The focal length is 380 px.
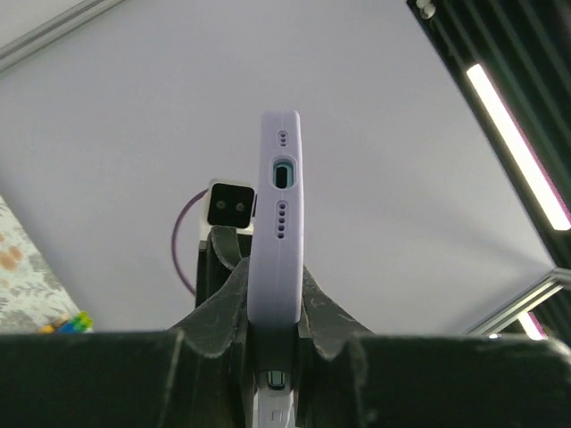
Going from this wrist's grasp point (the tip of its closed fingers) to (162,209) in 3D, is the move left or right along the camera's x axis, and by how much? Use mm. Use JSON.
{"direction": "left", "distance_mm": 256}

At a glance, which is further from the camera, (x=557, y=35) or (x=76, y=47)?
(x=557, y=35)

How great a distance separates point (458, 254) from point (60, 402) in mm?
934

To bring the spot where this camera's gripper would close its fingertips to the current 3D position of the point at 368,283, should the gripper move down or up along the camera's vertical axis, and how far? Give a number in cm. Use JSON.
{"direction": "down", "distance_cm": 13.3}

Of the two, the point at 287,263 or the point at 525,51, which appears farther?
the point at 525,51

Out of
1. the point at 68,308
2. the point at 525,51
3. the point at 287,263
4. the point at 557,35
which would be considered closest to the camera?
the point at 287,263

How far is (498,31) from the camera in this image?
2.189 metres

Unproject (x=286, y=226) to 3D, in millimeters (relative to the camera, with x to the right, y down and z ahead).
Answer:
(0, 3, 92)

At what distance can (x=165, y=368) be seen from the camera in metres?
0.035

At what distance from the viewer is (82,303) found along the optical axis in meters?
0.792

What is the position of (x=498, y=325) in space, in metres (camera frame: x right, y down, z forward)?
(0.482, 0.253, 0.864)

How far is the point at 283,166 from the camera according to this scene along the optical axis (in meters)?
0.106

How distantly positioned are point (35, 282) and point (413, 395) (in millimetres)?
807

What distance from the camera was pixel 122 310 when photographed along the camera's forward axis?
0.803 m

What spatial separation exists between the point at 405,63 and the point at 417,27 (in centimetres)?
8.6

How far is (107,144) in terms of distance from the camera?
79.7 cm

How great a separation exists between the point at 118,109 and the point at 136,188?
0.558 feet

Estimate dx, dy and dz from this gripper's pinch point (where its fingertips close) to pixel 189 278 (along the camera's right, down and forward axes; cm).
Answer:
(-20.2, 11.8, 67.0)

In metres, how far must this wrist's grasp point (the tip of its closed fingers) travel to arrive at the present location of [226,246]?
0.161

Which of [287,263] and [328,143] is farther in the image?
[328,143]

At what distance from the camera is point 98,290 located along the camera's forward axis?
2.615ft

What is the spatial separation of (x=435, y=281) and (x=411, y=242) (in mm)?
106

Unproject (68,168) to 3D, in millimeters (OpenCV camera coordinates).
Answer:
(-452, -94, 789)

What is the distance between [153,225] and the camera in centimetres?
80.9

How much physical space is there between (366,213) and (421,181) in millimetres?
143

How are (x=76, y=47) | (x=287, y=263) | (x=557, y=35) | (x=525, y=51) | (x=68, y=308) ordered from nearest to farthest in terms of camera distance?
(x=287, y=263) < (x=68, y=308) < (x=76, y=47) < (x=557, y=35) < (x=525, y=51)

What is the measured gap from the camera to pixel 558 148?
2.256 m
